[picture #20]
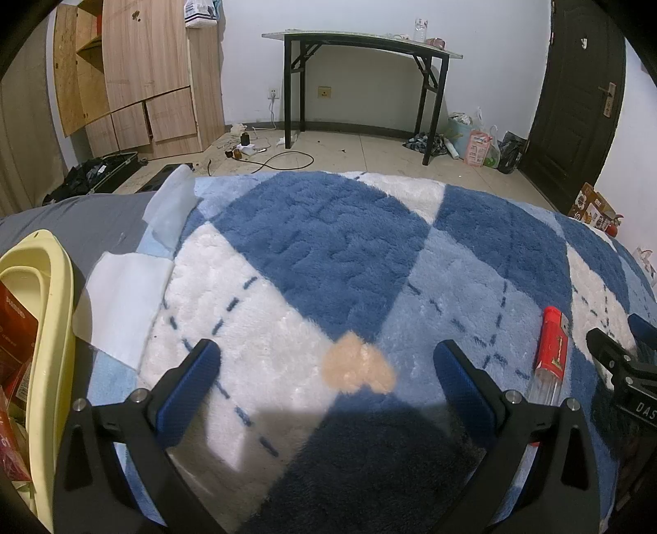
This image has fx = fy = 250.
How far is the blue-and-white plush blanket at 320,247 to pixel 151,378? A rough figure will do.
The segment joining the blue-and-white plush blanket at 320,247 and pixel 151,378 has a length of 12 cm.

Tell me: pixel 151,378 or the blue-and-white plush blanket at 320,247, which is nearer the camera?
Checking pixel 151,378 against the blue-and-white plush blanket at 320,247, the one with less depth is pixel 151,378.

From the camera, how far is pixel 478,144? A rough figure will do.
Pixel 478,144 is at a depth of 129 cm.

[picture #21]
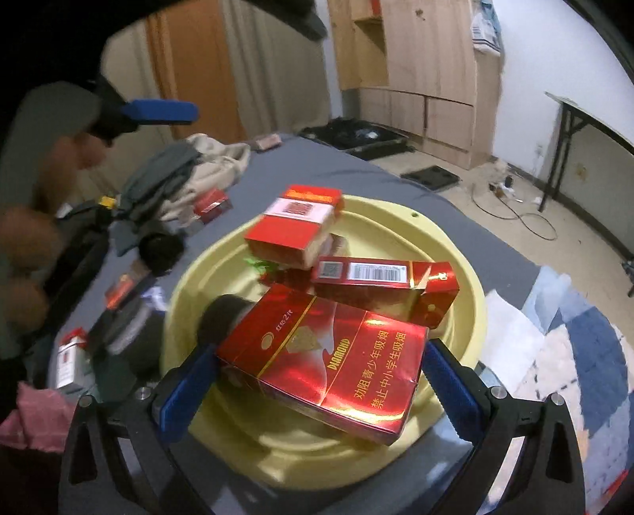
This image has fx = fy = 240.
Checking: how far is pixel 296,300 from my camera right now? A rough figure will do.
Pixel 296,300 lies at roughly 13 cm from the camera.

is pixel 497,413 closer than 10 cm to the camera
yes

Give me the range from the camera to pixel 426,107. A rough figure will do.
Measured from the camera, pixel 426,107 is 126 cm away.

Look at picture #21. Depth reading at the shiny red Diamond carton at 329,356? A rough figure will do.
The shiny red Diamond carton at 329,356 is at a depth of 10 cm.

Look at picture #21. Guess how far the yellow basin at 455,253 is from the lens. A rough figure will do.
The z-distance from the camera to the yellow basin at 455,253 is 17 cm.

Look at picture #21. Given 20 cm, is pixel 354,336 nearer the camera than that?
yes

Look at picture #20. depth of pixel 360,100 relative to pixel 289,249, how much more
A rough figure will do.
Relative to pixel 289,249, pixel 360,100 is further back by 127 cm.

